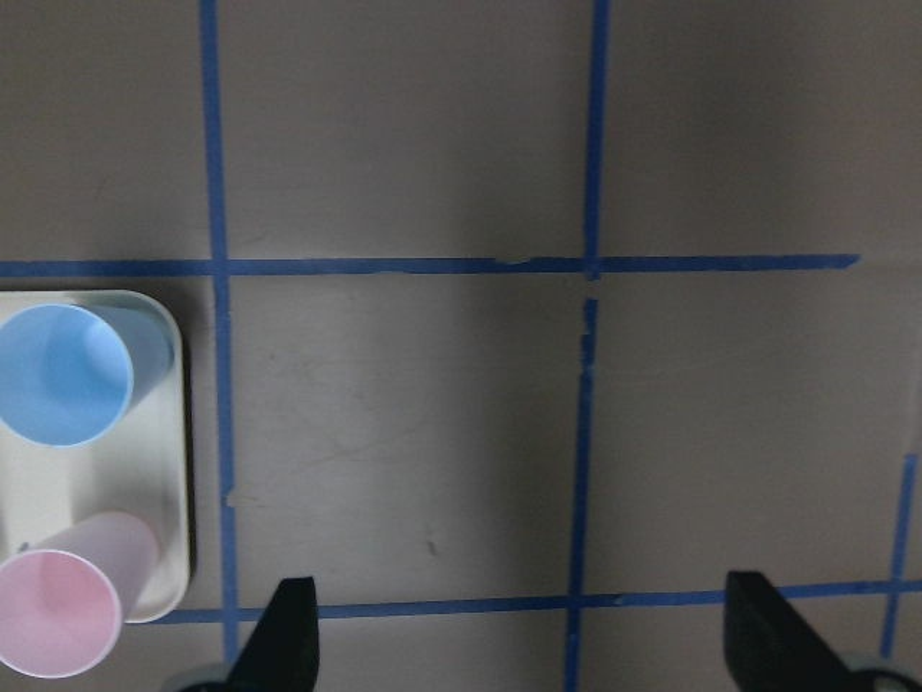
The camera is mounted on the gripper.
[request] In the wrist camera, up or down from the end effector centerline, how far is the pale pink IKEA cup near (68, 590)?
[reply] About 128 mm down.
[request] So how far away from us is the pale pink IKEA cup near (68, 590) in this picture?
[reply] Somewhere near 429 mm.
